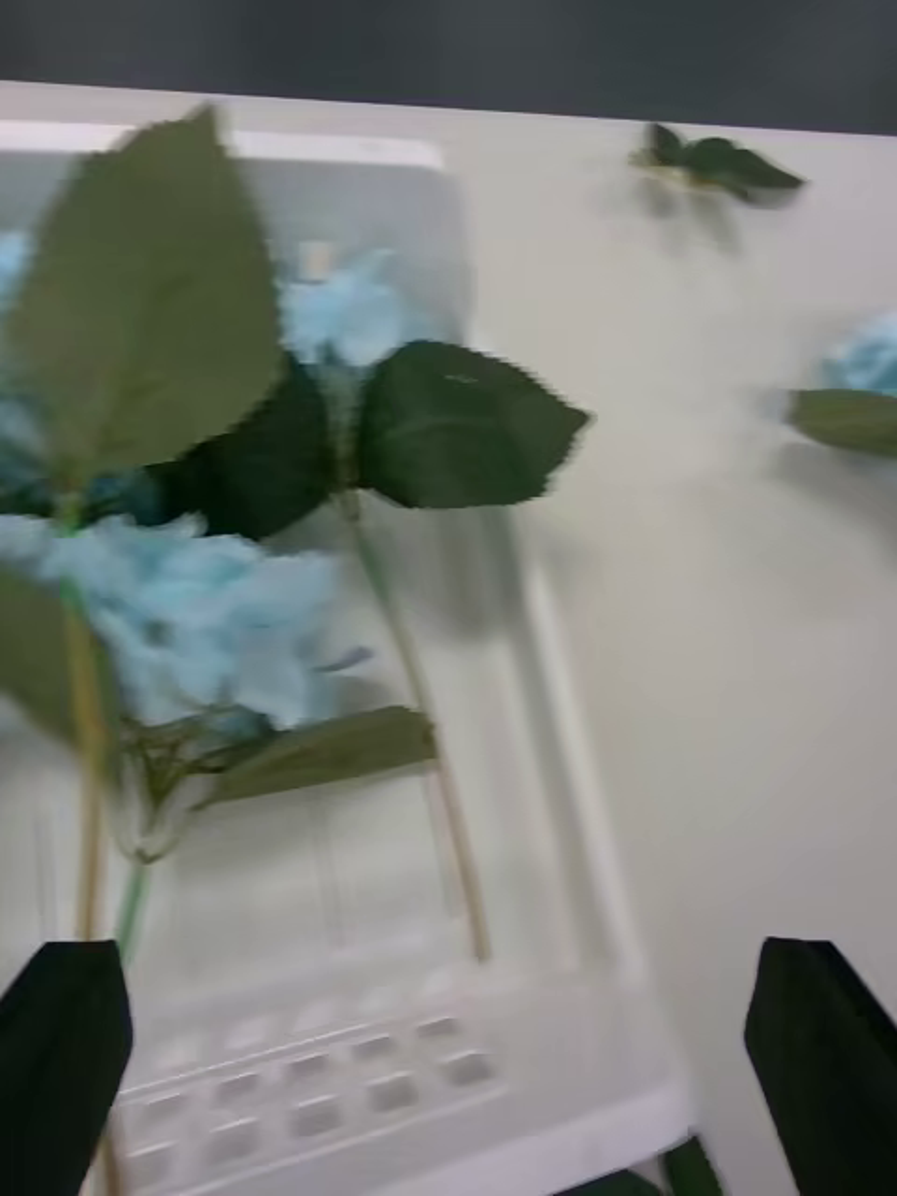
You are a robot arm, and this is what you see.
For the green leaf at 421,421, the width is 9 cm.
